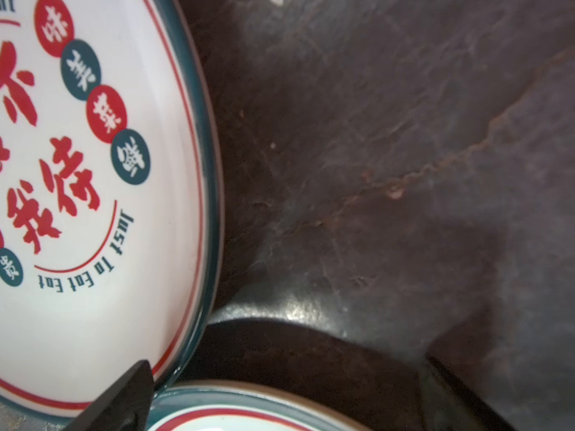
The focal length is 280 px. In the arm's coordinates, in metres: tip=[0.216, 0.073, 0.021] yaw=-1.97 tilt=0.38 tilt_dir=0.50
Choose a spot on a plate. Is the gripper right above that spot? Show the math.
Plate: pixel (53, 201)
Spot straight below the gripper: (293, 355)
Gap right in the picture ≈ -0.098 m
Gap up in the picture ≈ 0.051 m
Picture right, in the arm's axes = (cos(yaw), sin(yaw)) = (cos(-1.97), sin(-1.97)) = (-0.389, -0.921)
Picture up, in the arm's axes = (-sin(yaw), cos(yaw)) = (0.921, -0.389)
Move = gap right × picture right + gap up × picture up = -0.098 × (-0.389, -0.921) + 0.051 × (0.921, -0.389) = (0.085, 0.070) m
Goal = tip + move = (0.216, 0.073) + (0.085, 0.070) = (0.301, 0.143) m
Length of the move = √(0.085² + 0.070²) = 0.110 m
Lined up (within 0.02 m)? 0.110 ≥ 0.02, so no
